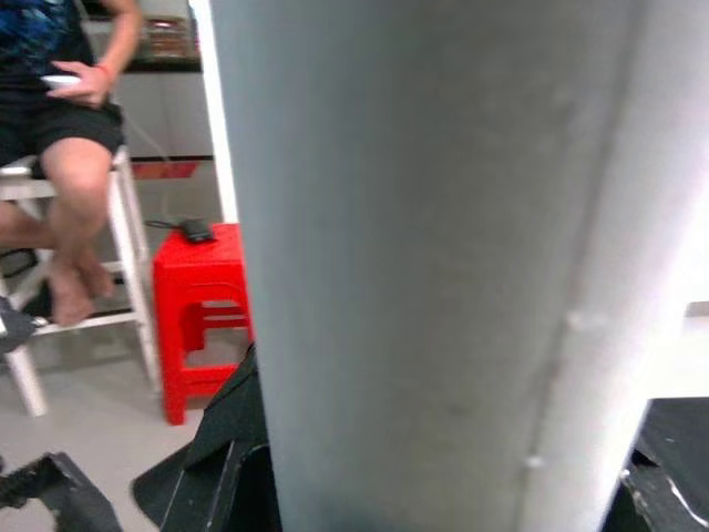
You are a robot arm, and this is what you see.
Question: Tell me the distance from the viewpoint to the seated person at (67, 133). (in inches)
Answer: Roughly 39.8 inches from the viewpoint.

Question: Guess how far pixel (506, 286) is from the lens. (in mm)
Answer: Maybe 45 millimeters.

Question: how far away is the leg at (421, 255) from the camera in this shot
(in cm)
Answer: Estimated at 4.5 centimeters.

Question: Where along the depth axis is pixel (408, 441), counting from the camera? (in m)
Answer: 0.053 meters.

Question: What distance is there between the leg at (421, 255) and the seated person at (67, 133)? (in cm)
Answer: 120.3 centimeters

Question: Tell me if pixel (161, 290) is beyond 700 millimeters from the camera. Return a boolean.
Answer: true

